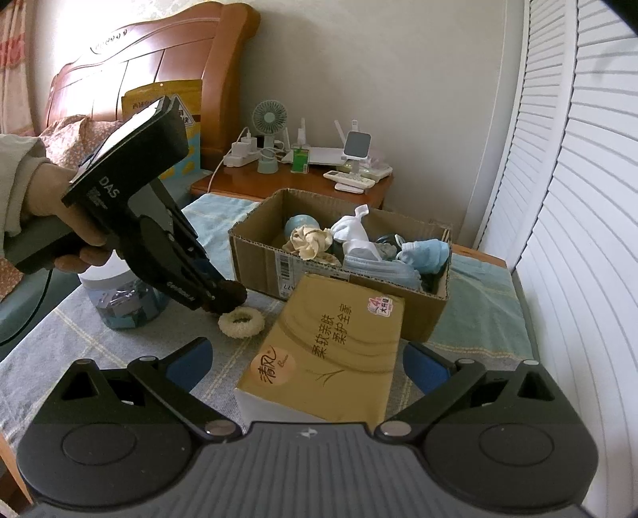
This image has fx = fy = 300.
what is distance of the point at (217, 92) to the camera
roughly 74.7 centimetres
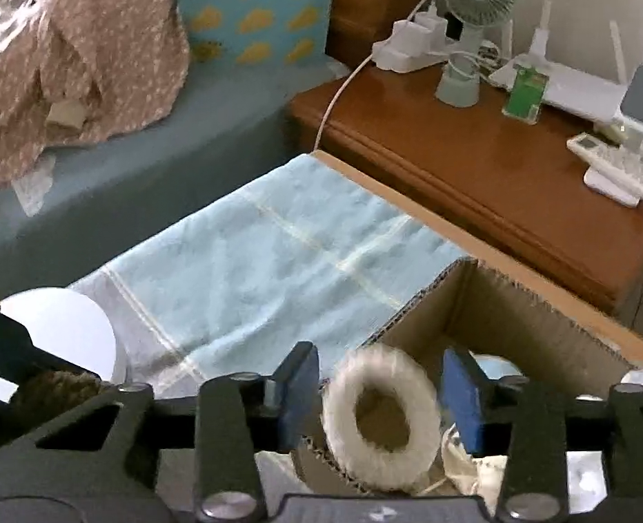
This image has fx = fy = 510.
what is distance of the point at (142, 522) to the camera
roughly 5.3 centimetres
